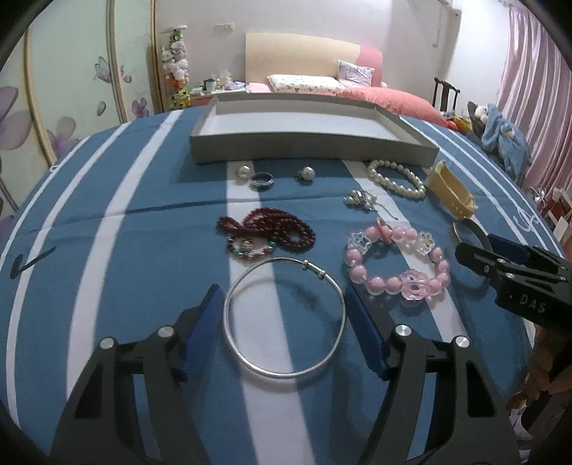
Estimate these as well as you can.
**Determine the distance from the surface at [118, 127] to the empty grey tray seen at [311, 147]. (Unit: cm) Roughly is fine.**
44

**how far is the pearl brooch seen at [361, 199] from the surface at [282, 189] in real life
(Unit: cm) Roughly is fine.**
7

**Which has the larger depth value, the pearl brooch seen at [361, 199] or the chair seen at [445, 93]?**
chair

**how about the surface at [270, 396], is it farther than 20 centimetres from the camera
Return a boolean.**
False

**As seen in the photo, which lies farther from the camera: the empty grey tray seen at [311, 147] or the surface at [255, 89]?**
surface at [255, 89]

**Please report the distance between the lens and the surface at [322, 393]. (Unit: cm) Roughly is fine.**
9

